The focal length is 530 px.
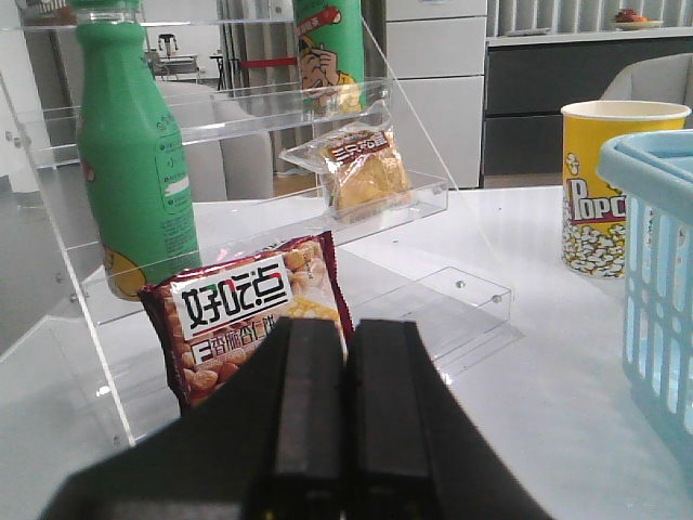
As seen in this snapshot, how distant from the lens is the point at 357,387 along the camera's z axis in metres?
0.088

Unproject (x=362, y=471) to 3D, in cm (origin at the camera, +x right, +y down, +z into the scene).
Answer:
(0.2, 3.1, 7.0)

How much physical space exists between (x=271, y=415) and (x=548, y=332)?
46.1cm

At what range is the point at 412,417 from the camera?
0.263 feet

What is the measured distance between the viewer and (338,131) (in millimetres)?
498

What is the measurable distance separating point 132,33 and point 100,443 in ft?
0.931

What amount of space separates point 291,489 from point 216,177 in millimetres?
1428

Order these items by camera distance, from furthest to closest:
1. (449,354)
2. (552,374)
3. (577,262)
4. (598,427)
(577,262) > (449,354) > (552,374) > (598,427)

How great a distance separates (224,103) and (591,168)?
0.368 m

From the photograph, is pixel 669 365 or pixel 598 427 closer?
pixel 669 365

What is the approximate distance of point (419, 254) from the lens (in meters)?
0.681

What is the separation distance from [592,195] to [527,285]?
11.5 cm

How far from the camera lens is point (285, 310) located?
37.3 cm

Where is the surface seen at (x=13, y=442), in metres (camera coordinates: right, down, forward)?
(-0.245, 0.151, 0.391)

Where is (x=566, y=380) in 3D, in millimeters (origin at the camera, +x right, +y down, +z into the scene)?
(174, 115, 424)

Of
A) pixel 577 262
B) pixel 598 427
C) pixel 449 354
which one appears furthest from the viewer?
pixel 577 262

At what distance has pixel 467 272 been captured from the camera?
0.620m

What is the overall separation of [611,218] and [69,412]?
0.531 meters

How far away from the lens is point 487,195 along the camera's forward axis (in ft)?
2.914

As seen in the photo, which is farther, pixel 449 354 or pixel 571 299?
pixel 571 299

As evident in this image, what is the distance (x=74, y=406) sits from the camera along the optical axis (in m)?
0.428

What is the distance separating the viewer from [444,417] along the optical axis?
0.081m

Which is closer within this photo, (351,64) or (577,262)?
(351,64)
